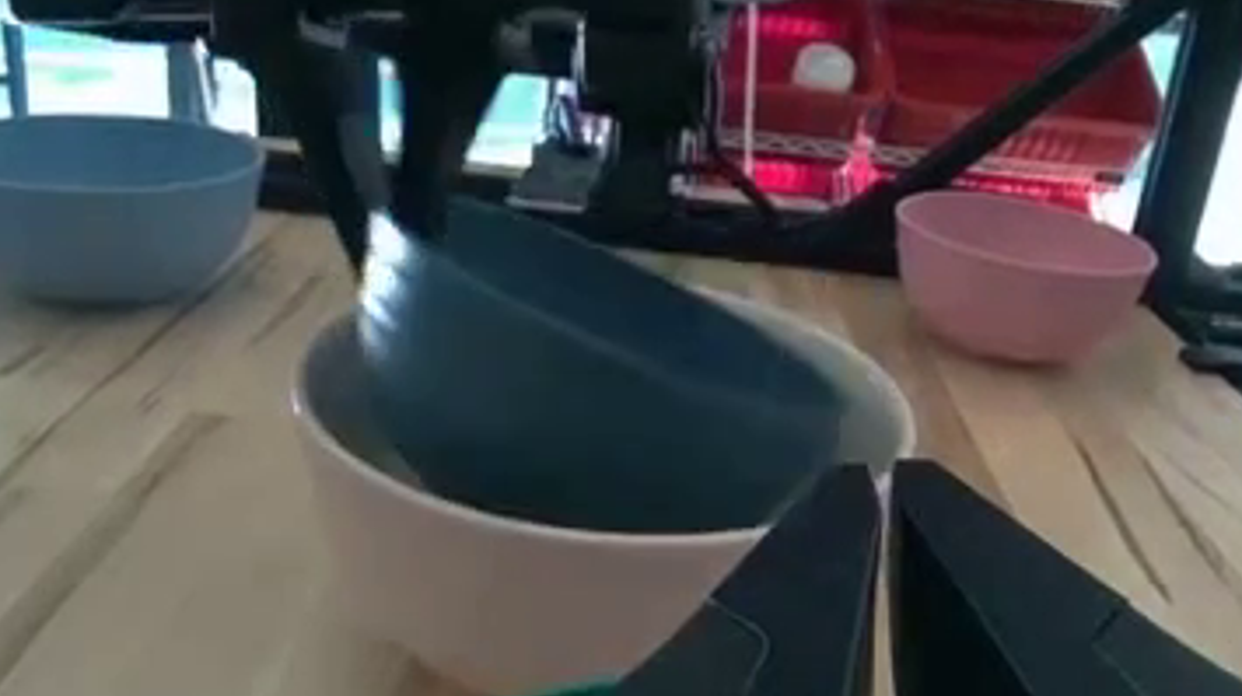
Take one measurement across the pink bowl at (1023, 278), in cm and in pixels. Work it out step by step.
Physical span ≈ 13.7 cm
Edges: (899, 257), (1136, 304)
Apparent span = √((1136 − 899)² + (304 − 257)²) = 242 px
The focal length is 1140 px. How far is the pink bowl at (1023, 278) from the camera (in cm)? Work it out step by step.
Distance from the camera = focal length × physical span ÷ apparent span = 1140 × 13.7 ÷ 242 = 64.5 cm
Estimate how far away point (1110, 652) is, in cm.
6.7
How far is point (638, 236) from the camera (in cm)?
76.1
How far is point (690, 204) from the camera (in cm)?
80.1
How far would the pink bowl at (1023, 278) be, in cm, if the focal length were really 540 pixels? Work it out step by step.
Distance from the camera = focal length × physical span ÷ apparent span = 540 × 13.7 ÷ 242 = 30.6 cm
